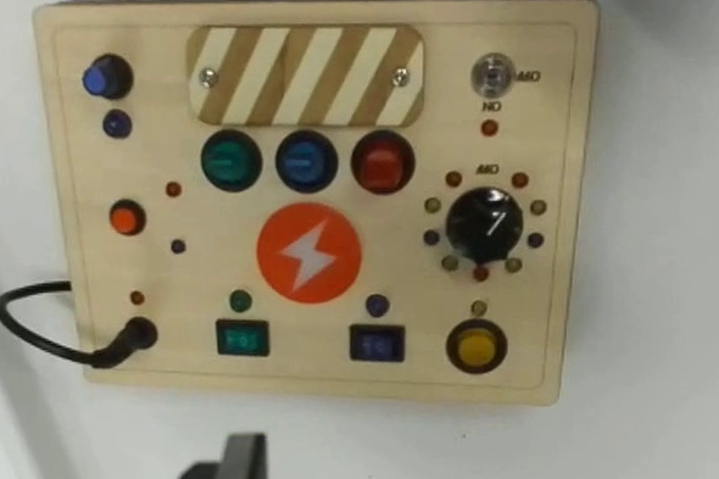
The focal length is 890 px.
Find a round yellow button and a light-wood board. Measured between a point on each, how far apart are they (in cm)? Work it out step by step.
Round yellow button: pixel (477, 346), depth ≈ 34.0 cm
Light-wood board: pixel (312, 379), depth ≈ 35.9 cm
Offset in the image plane ≈ 6.4 cm
Depth offset = 35.9 − 34.0 = 1.9 cm
Straight-line distance = √(offset in the image plane² + depth offset²) = √(6.4² + 1.9²) = 6.7 cm
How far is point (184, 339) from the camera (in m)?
0.360
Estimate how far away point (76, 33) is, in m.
0.316
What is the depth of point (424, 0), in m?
0.298
